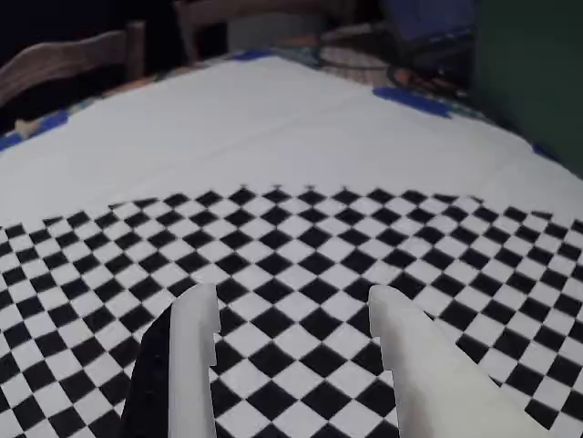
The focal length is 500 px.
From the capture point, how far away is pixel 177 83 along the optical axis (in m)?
0.65

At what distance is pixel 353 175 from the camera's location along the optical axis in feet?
1.43

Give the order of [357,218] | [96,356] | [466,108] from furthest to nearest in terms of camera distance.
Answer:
[466,108] > [357,218] > [96,356]

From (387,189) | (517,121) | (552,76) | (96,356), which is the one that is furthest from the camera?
(517,121)

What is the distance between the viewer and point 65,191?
40.3cm

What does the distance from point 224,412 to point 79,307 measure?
130 millimetres

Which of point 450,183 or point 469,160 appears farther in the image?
point 469,160

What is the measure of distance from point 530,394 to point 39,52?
0.69m

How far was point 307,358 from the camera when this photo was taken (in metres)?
0.27

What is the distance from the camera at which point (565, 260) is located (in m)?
0.34

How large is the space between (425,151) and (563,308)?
0.23m

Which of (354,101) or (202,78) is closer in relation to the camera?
(354,101)

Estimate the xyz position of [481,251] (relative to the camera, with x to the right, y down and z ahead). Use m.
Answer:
(0.112, 0.026, 0.349)

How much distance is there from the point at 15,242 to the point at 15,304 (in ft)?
0.26

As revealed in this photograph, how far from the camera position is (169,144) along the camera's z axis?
48.3 cm

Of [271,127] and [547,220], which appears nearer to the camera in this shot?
[547,220]

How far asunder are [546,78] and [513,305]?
11.33 inches

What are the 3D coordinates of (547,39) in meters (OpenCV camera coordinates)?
(0.232, -0.186, 0.451)

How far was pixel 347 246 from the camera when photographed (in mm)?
351

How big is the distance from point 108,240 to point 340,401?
0.707ft

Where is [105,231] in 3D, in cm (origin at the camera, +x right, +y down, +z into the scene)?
(-17.4, 1.2, 35.6)

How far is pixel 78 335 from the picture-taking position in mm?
264

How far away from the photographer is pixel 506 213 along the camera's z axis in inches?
15.49
